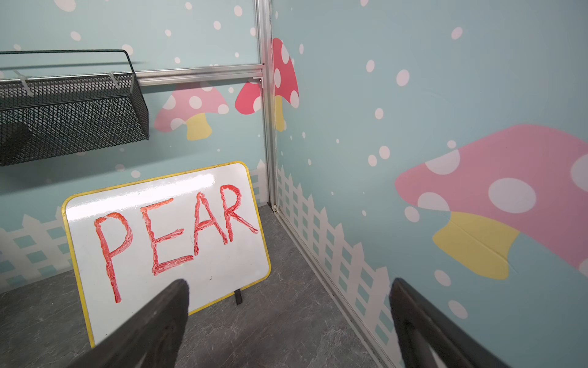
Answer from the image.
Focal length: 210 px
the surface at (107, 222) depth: 0.40 meters
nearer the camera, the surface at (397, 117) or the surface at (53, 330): the surface at (397, 117)
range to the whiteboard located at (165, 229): 0.44 meters
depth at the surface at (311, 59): 0.43 meters
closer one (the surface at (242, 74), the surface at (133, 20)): the surface at (133, 20)
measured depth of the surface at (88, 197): 0.39 meters
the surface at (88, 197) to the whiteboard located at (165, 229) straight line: 0.15 meters
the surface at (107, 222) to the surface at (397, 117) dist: 0.54 meters
